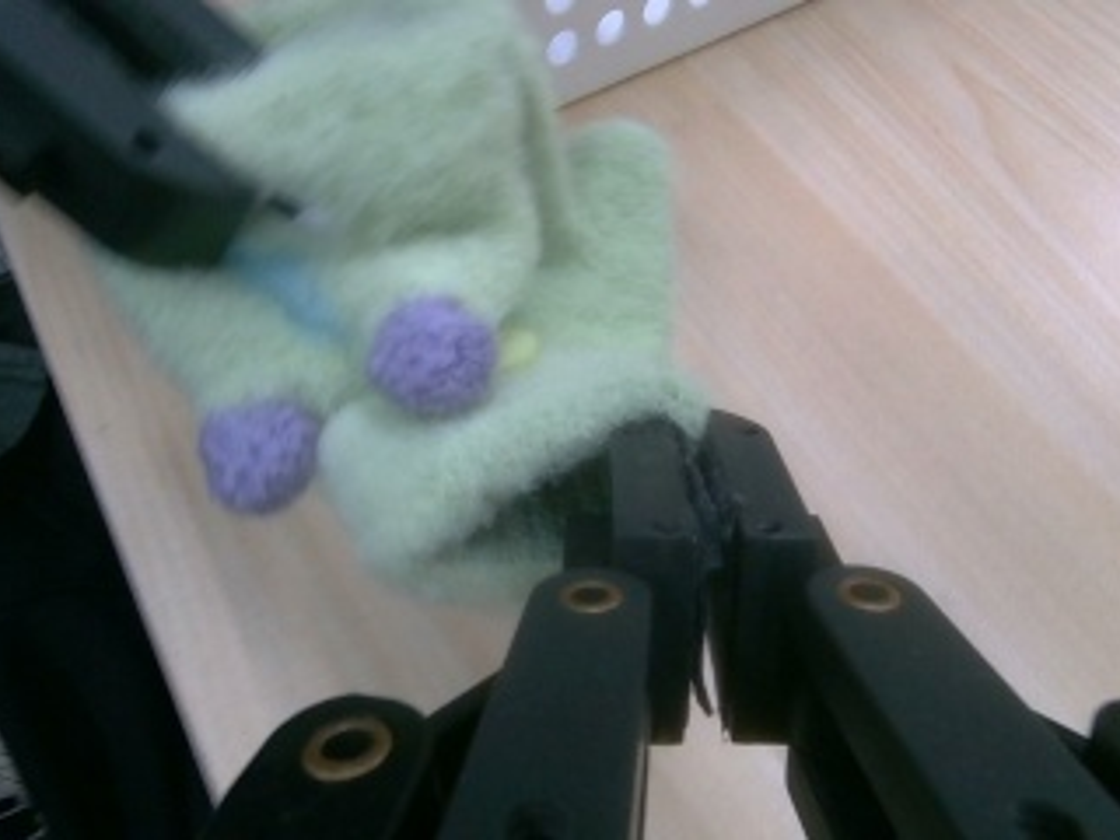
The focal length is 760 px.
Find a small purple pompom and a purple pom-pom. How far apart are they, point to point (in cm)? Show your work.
Small purple pompom: pixel (435, 351), depth ≈ 9.5 cm
Purple pom-pom: pixel (260, 439), depth ≈ 9.8 cm
Offset across the image ≈ 2.6 cm
Depth offset = 9.8 - 9.5 = 0.3 cm
Straight-line distance = sqrt(offset across the image^2 + depth offset^2) = sqrt(2.6^2 + 0.3^2) = 2.6 cm
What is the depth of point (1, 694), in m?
0.22
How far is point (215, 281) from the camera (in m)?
0.10
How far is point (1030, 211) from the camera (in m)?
0.21
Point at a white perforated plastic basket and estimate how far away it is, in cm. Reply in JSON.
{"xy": [603, 36], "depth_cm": 20.3}
